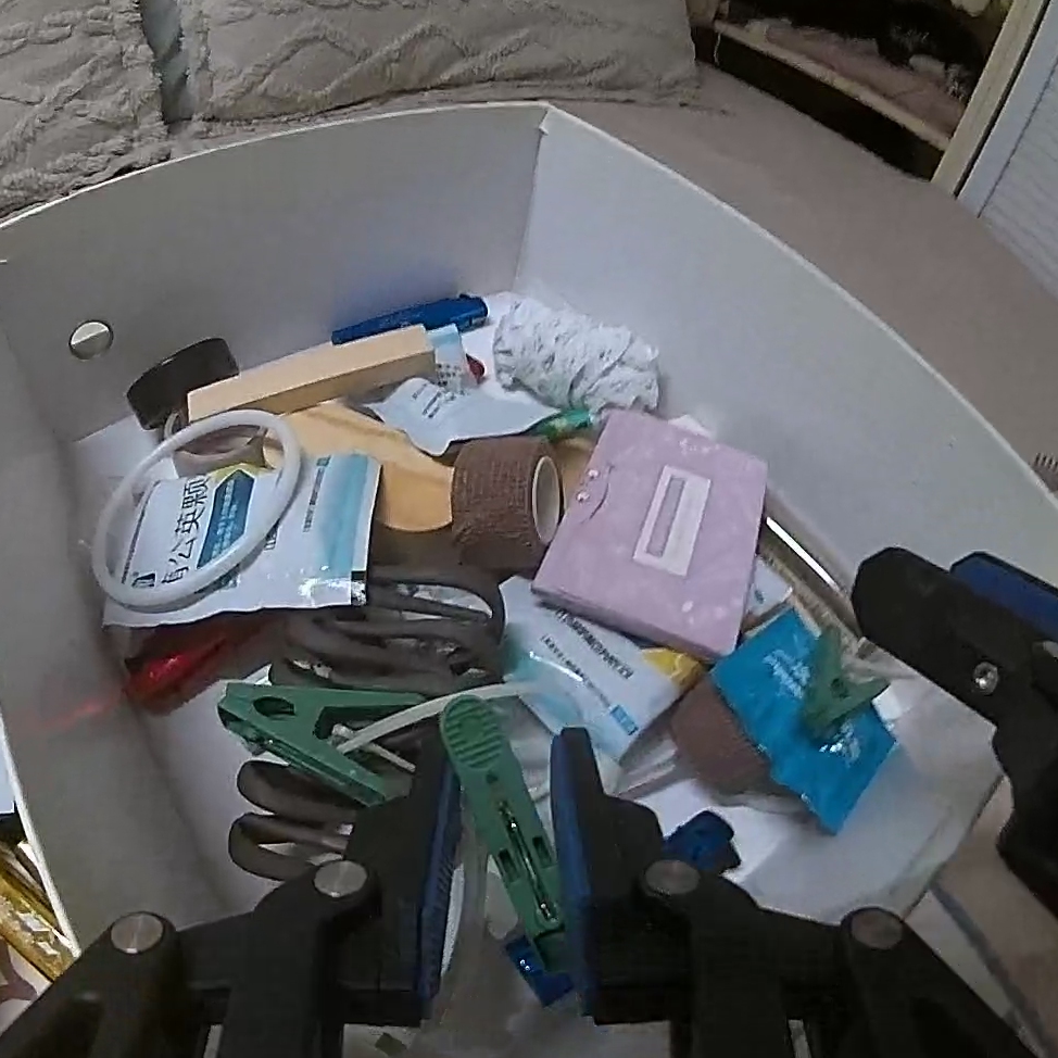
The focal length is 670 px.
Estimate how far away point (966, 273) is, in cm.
54.8
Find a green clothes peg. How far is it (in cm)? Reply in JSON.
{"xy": [496, 793], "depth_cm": 11.1}
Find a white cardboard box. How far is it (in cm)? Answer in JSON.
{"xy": [247, 196], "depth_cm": 22.2}
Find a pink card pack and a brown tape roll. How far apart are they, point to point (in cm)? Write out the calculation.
Pink card pack: at (659, 532), depth ≈ 21.9 cm
Brown tape roll: at (507, 500), depth ≈ 20.0 cm
Difference across the image ≈ 5.2 cm
Depth difference = 21.9 − 20.0 = 1.9 cm
Distance = √(difference across the image² + depth difference²) = √(5.2² + 1.9²) = 5.5 cm
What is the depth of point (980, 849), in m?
0.208
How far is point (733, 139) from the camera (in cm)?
62.9
